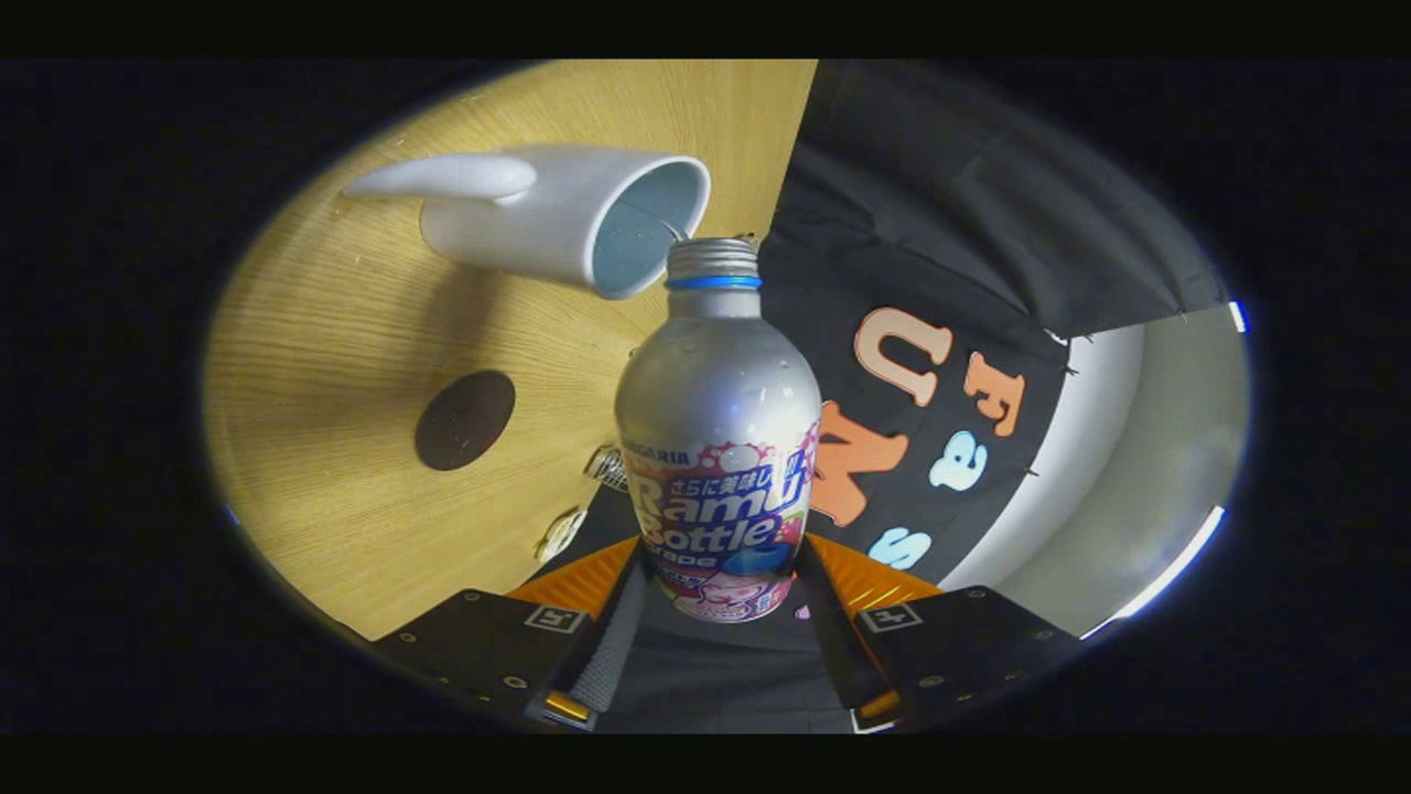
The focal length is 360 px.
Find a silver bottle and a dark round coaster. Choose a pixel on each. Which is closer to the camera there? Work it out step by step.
Silver bottle: pixel (719, 430), depth ≈ 8.5 cm
Dark round coaster: pixel (465, 419), depth ≈ 20.4 cm
Depths: 8.5 < 20.4
Closer: silver bottle
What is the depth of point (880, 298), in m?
0.713
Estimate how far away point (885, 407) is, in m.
0.746
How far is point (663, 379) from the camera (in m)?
0.087
